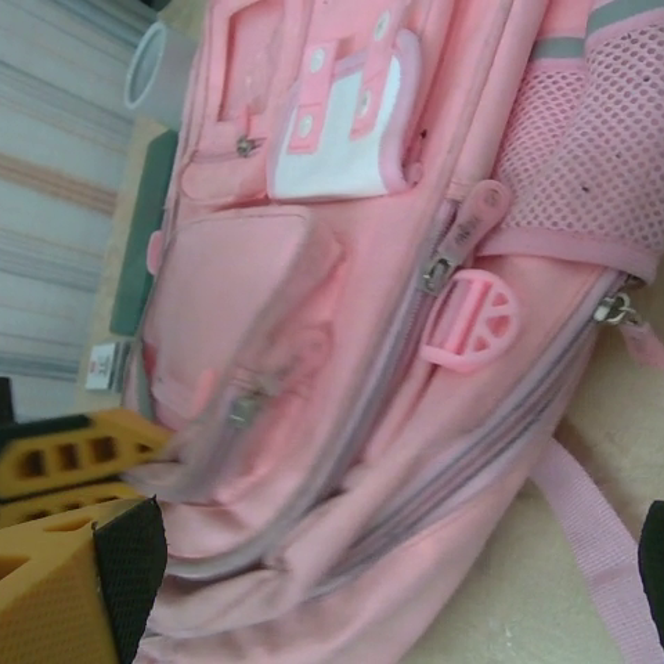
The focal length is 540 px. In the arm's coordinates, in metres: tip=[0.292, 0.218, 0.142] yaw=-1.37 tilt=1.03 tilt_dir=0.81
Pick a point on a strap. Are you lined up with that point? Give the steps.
Strap: pixel (587, 533)
Going straight down, the gripper lands at: (661, 522)
Offset right in the picture ≈ -0.025 m
Offset up in the picture ≈ -0.004 m
Picture right, in the arm's axes = (cos(yaw), sin(yaw)) = (cos(-1.37), sin(-1.37)) = (0.199, -0.980)
Picture up, in the arm's axes = (-sin(yaw), cos(yaw)) = (0.980, 0.199)
Move = offset right × picture right + offset up × picture up = -0.025 × (0.199, -0.980) + (-0.004) × (0.980, 0.199) = (-0.009, 0.024) m
Goal = tip + move = (0.292, 0.218) + (-0.009, 0.024) = (0.283, 0.242) m
Length of the move = √((-0.009)² + 0.024²) = 0.026 m
Lined up (within 0.02 m)? 0.026 ≥ 0.02, so no
